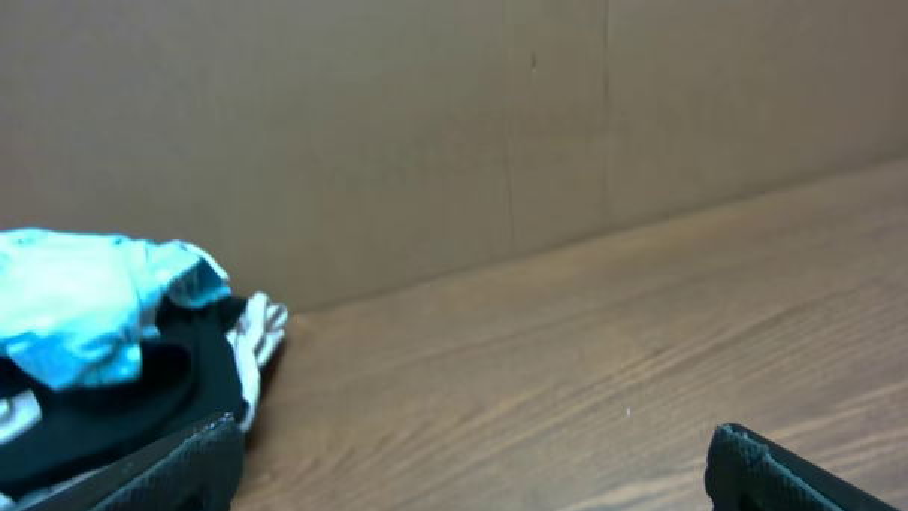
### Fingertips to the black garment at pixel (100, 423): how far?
31.2 centimetres

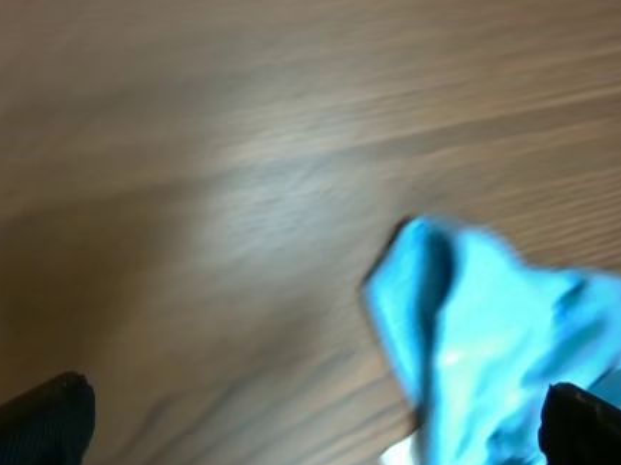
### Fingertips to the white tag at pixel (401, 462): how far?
15.6 centimetres

